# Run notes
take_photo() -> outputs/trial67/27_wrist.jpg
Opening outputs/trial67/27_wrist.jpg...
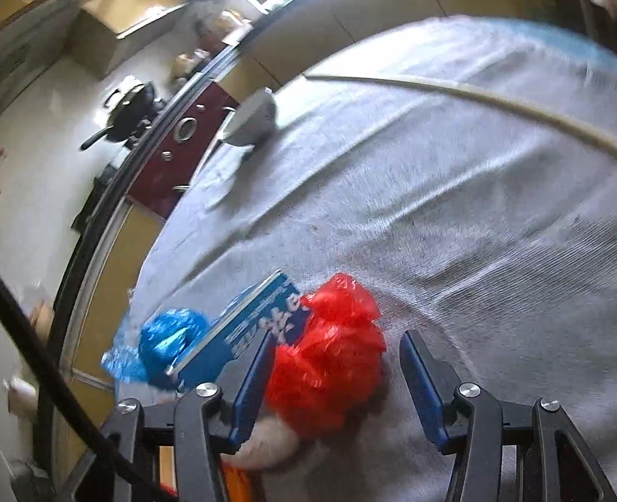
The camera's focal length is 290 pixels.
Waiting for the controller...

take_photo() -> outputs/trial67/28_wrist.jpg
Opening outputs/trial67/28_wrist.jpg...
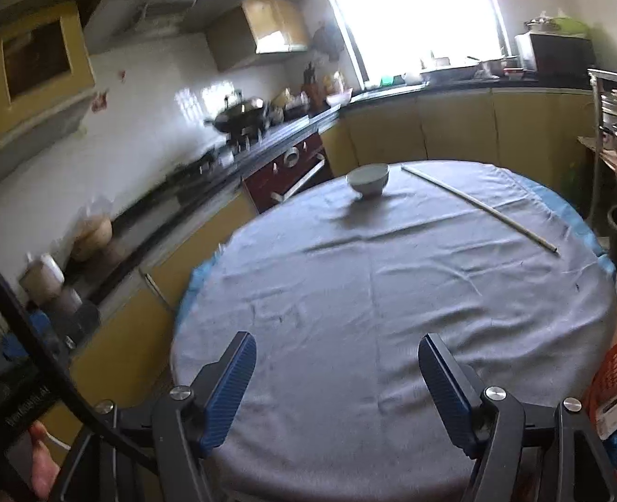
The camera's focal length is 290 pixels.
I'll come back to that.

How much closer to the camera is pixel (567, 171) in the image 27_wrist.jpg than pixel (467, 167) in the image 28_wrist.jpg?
575 millimetres

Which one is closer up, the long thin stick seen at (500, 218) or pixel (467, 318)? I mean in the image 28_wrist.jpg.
pixel (467, 318)

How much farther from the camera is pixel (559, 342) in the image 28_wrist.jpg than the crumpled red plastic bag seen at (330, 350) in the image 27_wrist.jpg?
103 millimetres

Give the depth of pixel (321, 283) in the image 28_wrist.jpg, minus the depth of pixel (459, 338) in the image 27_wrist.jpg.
381 millimetres

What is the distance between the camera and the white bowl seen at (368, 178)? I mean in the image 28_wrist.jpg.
around 745 millimetres

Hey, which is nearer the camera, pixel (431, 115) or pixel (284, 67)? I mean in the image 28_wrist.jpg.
pixel (431, 115)

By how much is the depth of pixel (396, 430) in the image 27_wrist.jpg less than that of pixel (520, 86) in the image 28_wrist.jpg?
868 millimetres

